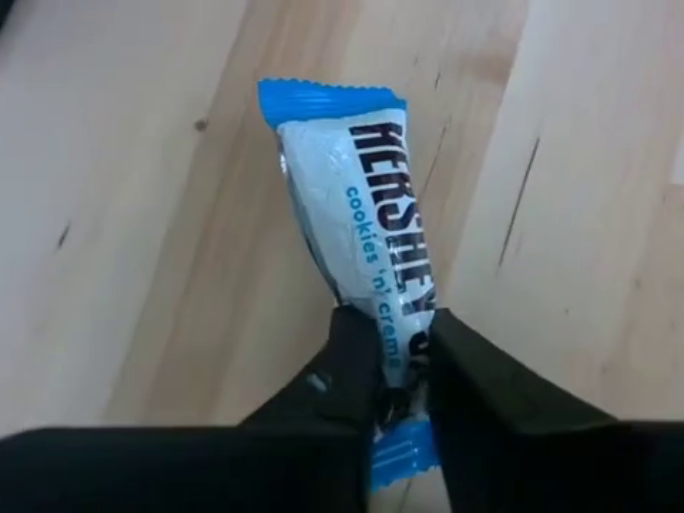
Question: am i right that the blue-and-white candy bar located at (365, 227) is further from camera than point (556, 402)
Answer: yes

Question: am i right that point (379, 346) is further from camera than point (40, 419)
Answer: no

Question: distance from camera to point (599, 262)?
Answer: 11.1 centimetres

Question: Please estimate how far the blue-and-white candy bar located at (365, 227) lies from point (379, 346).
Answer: 2.4 centimetres

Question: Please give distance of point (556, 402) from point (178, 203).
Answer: 9.9 centimetres

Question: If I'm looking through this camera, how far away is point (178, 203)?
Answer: 12.3 centimetres

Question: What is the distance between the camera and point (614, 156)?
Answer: 11.4 centimetres

